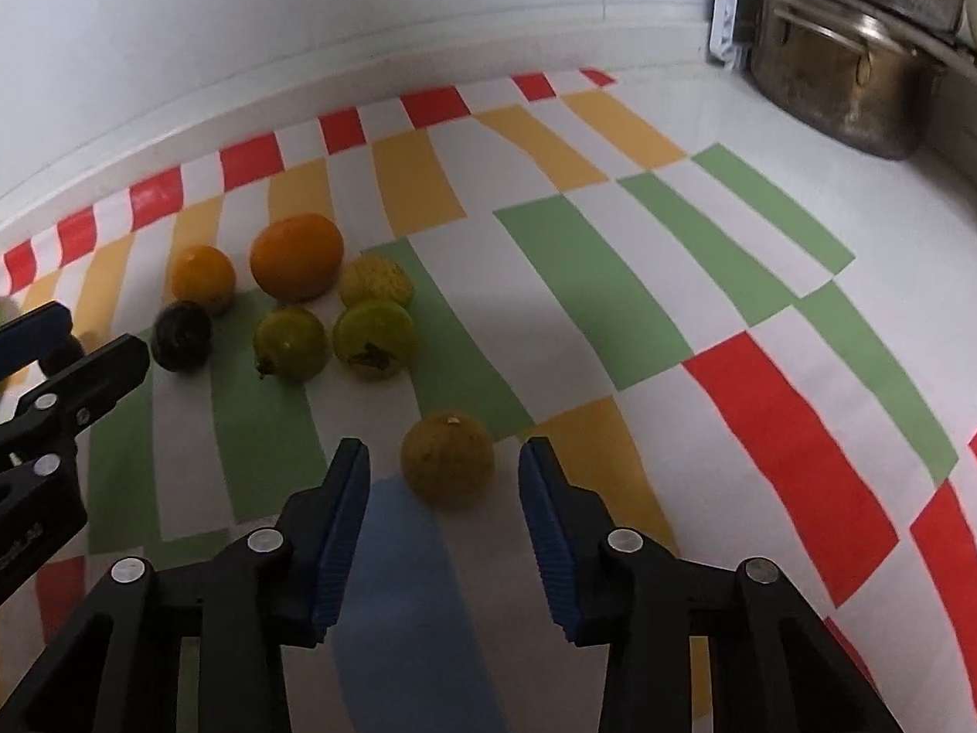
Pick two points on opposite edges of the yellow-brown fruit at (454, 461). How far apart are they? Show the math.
Physical span ≈ 2.7 cm
Endpoints: (399, 461), (495, 461)
Apparent span = 495 − 399 = 96 px
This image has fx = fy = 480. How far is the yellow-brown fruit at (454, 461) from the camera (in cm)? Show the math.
Depth = focal length × physical span / apparent span = 480 × 2.7 / 96 = 13.5 cm
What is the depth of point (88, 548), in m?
0.131
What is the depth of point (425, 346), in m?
0.182
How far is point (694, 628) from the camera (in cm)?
6.0
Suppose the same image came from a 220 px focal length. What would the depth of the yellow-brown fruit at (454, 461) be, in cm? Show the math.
Depth = focal length × physical span / apparent span = 220 × 2.7 / 96 = 6.2 cm
